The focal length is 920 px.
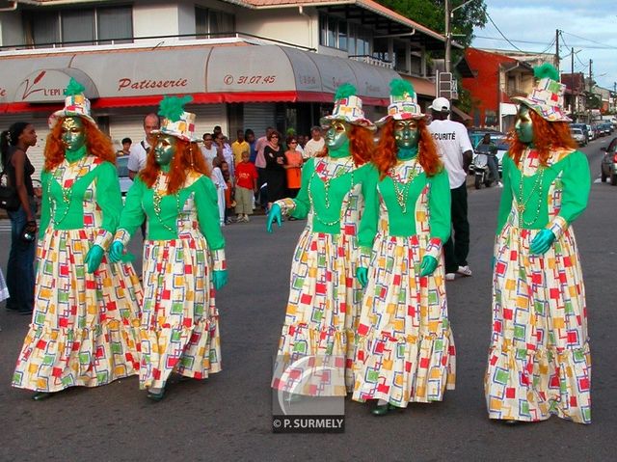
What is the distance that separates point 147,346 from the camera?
236 inches

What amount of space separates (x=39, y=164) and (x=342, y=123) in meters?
24.8

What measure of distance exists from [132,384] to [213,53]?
65.9 feet

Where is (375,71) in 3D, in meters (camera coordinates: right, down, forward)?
(2.39, -5.67, 32.72)

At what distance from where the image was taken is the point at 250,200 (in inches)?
744

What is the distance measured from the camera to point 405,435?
5.36 m

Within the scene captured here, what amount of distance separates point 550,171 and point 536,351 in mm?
1053

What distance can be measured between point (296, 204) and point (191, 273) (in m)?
0.87

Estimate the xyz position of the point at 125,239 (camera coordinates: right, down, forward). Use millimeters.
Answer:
(-1229, 58, 6180)

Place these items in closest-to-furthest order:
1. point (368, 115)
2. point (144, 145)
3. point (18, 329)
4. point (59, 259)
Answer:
1. point (59, 259)
2. point (18, 329)
3. point (144, 145)
4. point (368, 115)

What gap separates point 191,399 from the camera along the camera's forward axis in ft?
20.3

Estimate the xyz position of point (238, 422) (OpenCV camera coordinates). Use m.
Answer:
(-0.43, 1.19, 5.70)

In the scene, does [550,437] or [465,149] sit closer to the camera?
[550,437]

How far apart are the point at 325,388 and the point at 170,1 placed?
2431cm

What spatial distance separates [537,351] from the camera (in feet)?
17.6

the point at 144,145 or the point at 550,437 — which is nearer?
the point at 550,437

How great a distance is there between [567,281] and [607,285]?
514 centimetres

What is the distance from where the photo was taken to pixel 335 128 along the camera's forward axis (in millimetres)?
6117

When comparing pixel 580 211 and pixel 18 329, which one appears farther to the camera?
pixel 18 329

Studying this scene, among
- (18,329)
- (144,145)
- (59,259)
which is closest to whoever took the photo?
(59,259)

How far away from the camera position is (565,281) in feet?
17.4

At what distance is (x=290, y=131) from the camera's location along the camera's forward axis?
19391 millimetres

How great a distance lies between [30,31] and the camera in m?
31.0
